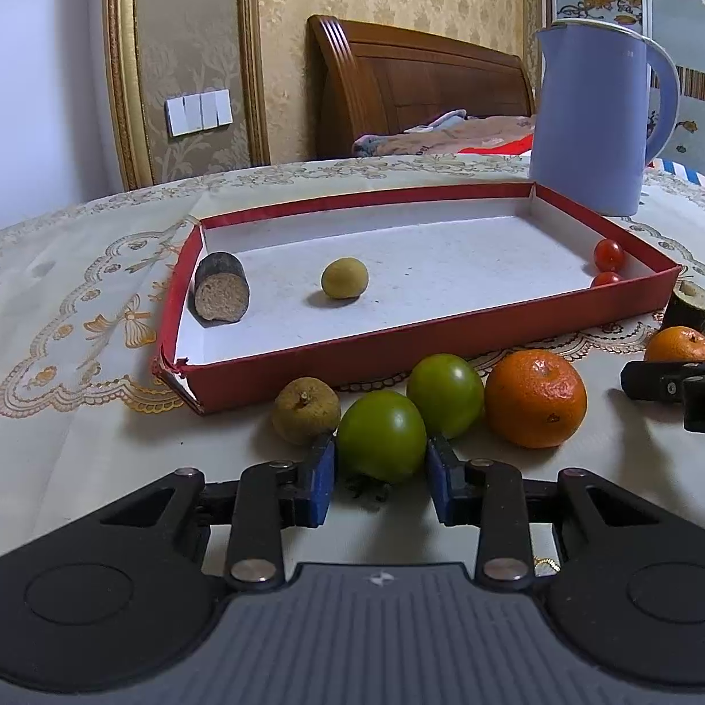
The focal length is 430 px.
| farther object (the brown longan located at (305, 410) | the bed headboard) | the bed headboard |
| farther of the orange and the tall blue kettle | the tall blue kettle |
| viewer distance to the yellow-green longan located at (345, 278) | 0.259 meters |
